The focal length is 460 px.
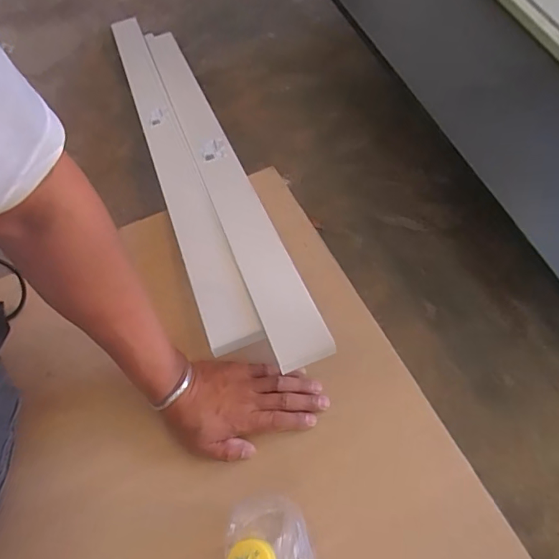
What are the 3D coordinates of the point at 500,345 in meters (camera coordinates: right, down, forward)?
(0.321, 0.095, 0.663)

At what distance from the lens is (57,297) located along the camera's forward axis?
0.397 metres

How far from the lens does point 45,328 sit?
0.586m

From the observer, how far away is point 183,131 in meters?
0.747

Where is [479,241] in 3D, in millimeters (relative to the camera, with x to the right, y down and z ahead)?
(323, -61, 746)

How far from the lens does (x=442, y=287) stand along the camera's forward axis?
70.7 cm

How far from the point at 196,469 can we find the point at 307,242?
307 mm

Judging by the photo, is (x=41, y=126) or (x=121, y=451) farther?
(x=121, y=451)

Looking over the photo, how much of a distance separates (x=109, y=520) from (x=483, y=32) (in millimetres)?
931

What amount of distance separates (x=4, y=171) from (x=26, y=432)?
35.4cm

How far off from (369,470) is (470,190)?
51.1cm

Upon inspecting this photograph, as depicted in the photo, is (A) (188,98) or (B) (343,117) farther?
(B) (343,117)

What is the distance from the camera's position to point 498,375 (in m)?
0.639

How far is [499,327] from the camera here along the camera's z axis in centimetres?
67.5

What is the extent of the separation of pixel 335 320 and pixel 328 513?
0.215 metres

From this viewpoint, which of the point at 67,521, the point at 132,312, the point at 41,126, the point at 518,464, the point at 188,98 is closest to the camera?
the point at 41,126

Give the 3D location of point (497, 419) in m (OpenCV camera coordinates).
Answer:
(0.292, 0.188, 0.611)

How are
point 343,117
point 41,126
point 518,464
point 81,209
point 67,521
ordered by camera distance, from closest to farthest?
1. point 41,126
2. point 81,209
3. point 67,521
4. point 518,464
5. point 343,117

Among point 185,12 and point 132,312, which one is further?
point 185,12

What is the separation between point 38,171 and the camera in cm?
29.9

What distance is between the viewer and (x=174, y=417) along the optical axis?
0.480 m

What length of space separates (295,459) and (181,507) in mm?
126

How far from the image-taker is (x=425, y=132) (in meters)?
0.863
